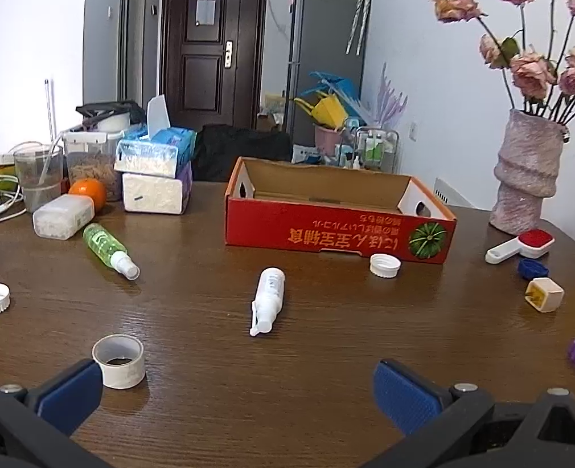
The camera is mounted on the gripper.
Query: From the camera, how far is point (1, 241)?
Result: 0.517 metres.
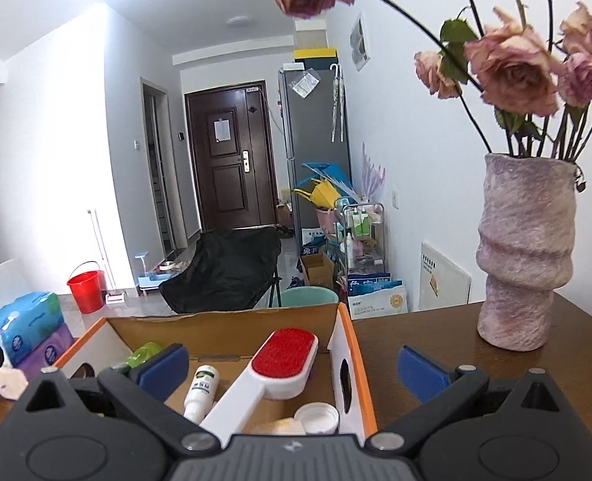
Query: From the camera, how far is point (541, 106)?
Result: 0.159 metres.
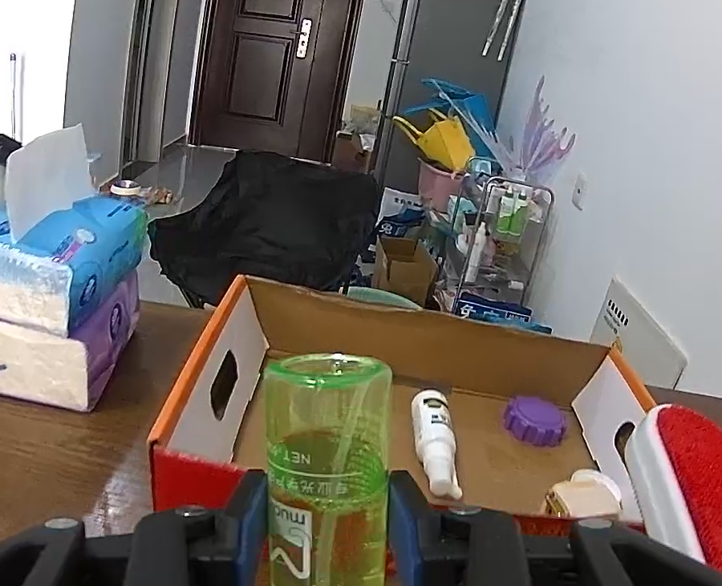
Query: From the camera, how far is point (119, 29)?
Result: 2.755 metres.
